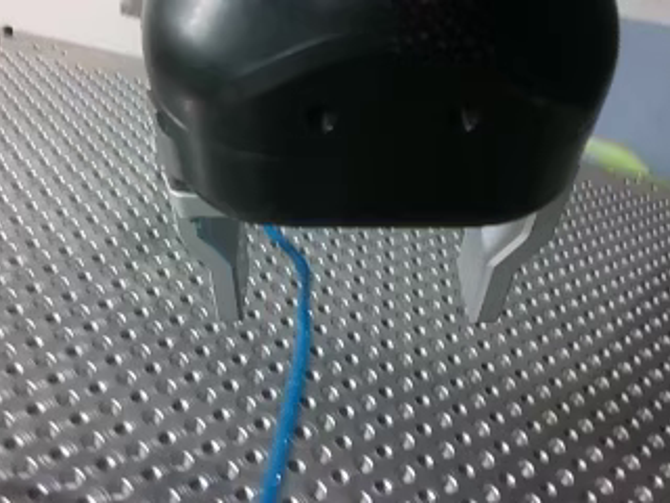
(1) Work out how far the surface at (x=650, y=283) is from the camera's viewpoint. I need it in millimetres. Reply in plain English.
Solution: The depth is 499 mm.
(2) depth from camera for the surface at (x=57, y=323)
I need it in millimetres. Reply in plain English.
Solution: Approximately 326 mm.
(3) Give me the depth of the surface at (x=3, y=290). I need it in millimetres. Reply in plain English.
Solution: About 338 mm from the camera.
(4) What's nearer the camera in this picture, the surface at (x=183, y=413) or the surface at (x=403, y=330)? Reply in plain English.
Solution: The closer one is the surface at (x=183, y=413).
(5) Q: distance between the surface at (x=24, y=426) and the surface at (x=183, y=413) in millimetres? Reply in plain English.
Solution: ~68 mm
